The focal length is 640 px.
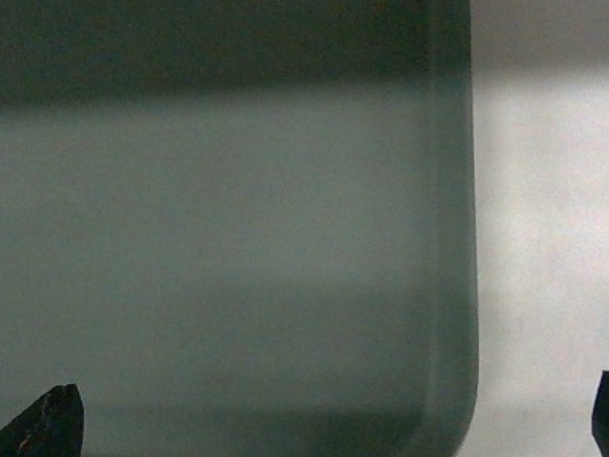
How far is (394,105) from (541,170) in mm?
44

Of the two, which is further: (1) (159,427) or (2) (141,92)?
(2) (141,92)

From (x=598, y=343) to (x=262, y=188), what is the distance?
9.5 centimetres

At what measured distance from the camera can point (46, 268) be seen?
0.186 meters

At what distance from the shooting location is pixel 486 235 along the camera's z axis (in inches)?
6.59

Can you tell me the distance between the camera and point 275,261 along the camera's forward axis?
0.174m

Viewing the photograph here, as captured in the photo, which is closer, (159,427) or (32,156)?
(159,427)

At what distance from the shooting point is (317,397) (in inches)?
6.20

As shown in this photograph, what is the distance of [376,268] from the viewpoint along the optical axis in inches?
6.60

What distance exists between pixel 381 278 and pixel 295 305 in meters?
0.023

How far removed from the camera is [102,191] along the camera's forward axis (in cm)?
19.3

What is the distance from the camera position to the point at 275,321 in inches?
6.57

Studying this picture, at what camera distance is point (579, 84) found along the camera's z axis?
7.06 inches

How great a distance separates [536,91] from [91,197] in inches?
5.22

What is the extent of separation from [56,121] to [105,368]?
8.6cm

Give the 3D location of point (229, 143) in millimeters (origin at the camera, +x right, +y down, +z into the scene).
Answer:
(-23, -25, 190)

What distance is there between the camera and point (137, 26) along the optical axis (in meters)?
0.215

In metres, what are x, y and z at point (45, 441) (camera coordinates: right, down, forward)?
(-0.035, 0.028, 0.082)

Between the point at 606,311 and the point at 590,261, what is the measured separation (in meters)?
0.013

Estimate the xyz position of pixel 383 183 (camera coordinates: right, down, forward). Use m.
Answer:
(0.021, -0.012, 0.176)
